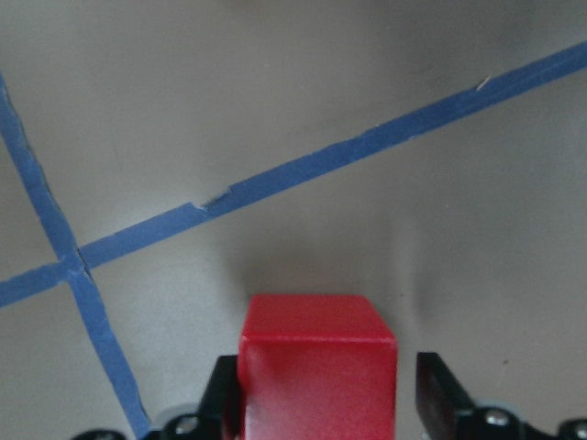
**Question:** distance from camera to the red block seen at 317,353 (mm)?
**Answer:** roughly 129 millimetres

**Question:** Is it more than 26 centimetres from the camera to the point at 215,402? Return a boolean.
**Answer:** false

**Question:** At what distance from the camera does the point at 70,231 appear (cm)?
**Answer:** roughly 17.3 centimetres

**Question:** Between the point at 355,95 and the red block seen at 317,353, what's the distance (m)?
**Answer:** roughly 0.101 metres

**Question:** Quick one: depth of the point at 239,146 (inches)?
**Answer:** roughly 6.8 inches

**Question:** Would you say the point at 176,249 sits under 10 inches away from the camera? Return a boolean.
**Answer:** true

